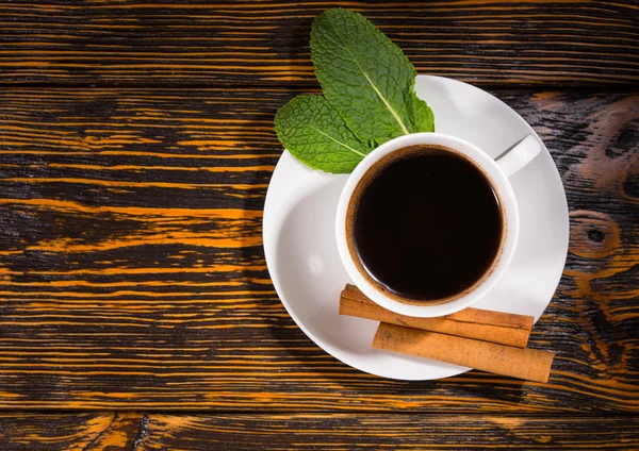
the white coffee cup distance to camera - 0.42 meters
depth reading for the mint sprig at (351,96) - 0.44 meters
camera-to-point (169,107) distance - 0.49 meters
